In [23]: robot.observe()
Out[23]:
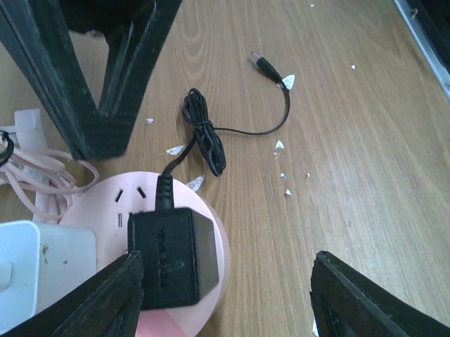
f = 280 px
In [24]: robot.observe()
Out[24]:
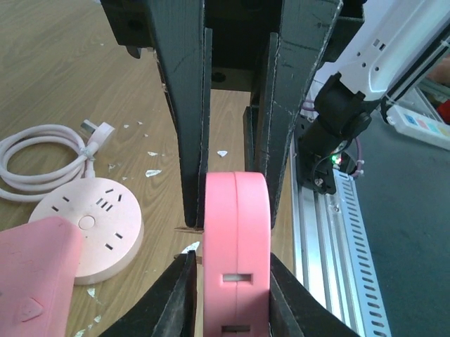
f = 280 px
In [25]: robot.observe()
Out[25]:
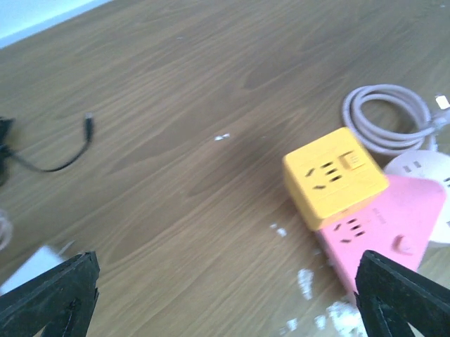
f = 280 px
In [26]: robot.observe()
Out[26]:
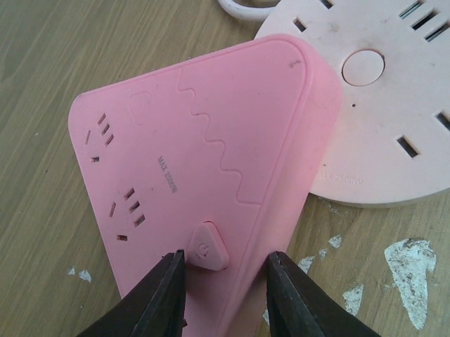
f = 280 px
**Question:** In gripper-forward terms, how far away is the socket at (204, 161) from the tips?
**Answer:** 1.2 cm

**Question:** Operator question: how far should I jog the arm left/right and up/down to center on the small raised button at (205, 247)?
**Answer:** left: 0.6 cm and up: 1.3 cm

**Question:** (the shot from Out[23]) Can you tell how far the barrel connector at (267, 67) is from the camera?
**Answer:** 23.4 cm

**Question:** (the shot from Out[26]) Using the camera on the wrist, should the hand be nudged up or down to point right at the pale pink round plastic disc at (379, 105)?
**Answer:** up

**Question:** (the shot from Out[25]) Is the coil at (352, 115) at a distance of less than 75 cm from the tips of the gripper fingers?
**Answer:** yes

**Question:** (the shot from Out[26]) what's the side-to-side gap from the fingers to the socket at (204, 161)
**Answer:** left: 0.7 cm

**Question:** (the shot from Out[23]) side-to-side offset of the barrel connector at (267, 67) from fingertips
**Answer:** right: 3.6 cm

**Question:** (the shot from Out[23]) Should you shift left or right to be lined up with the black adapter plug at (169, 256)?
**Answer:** left

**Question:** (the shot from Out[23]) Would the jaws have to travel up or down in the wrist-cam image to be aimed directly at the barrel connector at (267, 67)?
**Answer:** up

